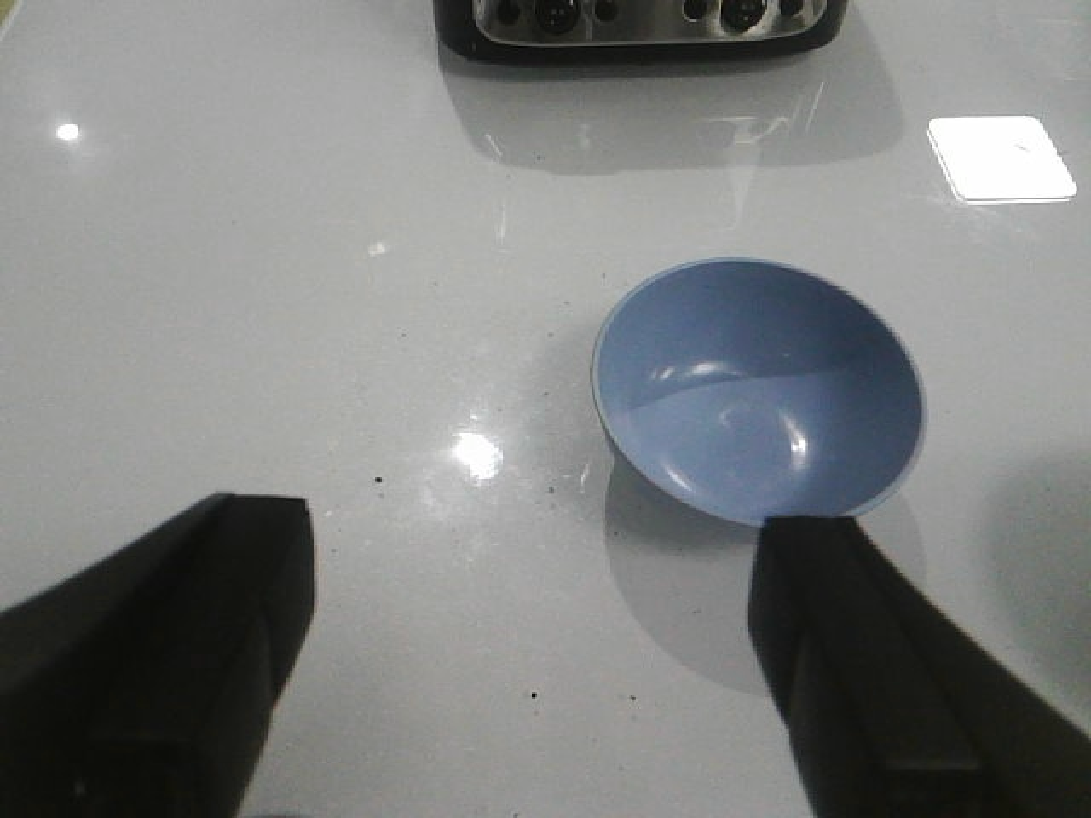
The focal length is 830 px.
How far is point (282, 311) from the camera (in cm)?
43.5
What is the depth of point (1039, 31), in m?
0.59
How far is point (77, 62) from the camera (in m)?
0.56
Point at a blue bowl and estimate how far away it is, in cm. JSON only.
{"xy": [756, 391], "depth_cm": 39.8}
